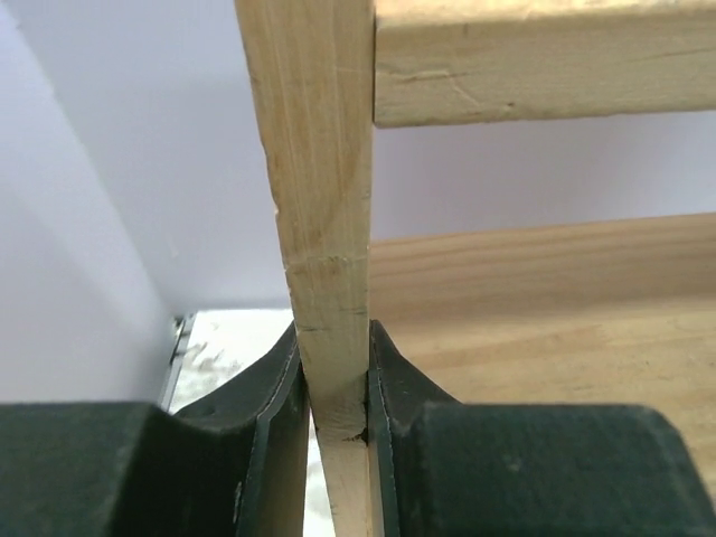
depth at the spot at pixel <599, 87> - 64mm
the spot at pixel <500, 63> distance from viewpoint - 60mm
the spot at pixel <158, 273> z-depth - 518mm
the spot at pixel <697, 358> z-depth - 245mm
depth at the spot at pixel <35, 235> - 324mm
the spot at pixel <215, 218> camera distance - 472mm
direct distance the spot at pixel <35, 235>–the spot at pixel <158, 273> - 197mm
